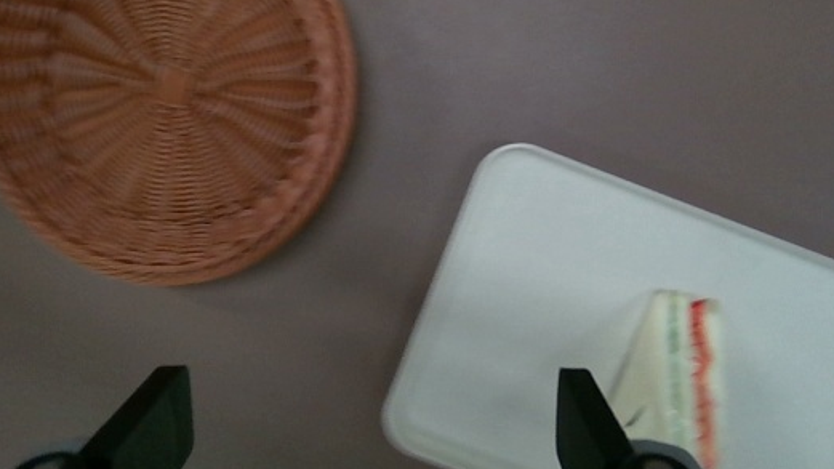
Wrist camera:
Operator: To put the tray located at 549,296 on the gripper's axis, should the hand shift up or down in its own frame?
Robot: down
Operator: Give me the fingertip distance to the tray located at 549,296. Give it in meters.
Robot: 0.349m
